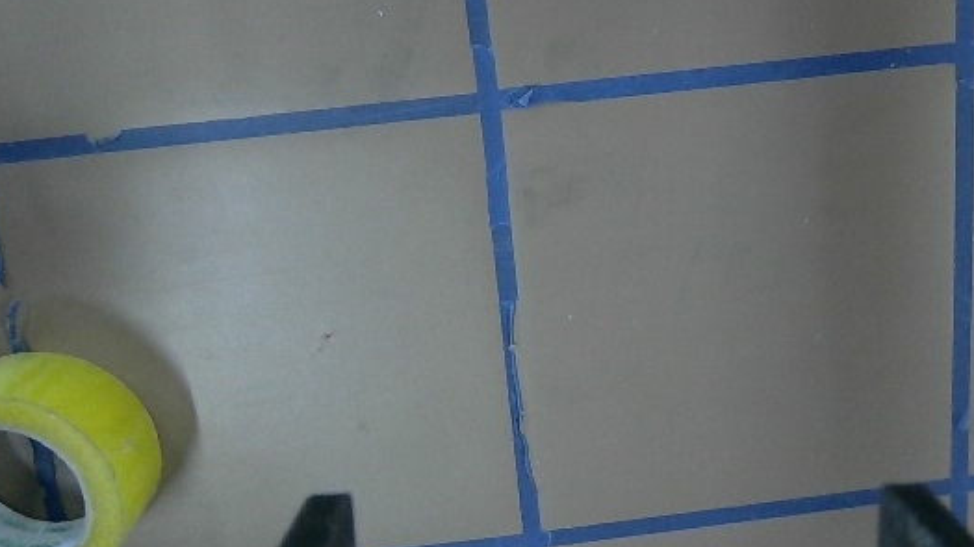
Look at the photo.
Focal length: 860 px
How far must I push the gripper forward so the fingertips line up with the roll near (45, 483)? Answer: 272 millimeters.
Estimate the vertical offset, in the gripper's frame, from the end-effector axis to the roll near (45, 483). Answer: 119 millimeters down.
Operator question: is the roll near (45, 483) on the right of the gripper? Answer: No.
